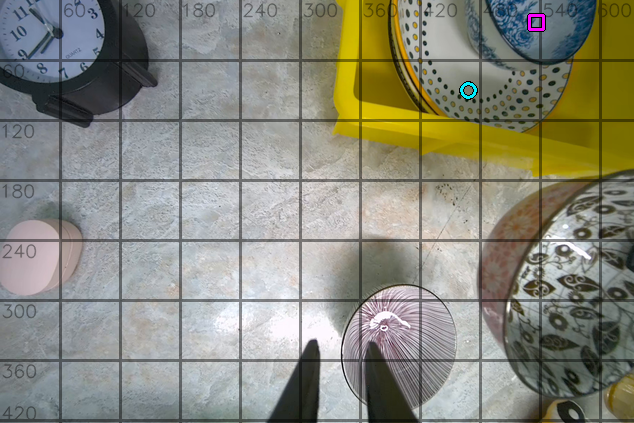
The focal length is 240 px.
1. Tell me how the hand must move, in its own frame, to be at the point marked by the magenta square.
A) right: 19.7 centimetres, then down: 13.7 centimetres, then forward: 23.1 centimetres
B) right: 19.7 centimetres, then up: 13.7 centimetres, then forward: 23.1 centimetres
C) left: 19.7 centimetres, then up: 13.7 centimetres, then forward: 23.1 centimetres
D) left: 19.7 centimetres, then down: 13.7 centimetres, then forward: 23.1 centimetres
B) right: 19.7 centimetres, then up: 13.7 centimetres, then forward: 23.1 centimetres
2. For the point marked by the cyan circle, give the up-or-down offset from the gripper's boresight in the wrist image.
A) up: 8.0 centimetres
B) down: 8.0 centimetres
A) up: 8.0 centimetres
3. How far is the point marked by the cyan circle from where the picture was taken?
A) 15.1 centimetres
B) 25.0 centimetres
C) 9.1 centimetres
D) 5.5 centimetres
B) 25.0 centimetres
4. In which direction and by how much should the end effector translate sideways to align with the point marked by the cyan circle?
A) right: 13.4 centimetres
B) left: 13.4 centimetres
A) right: 13.4 centimetres
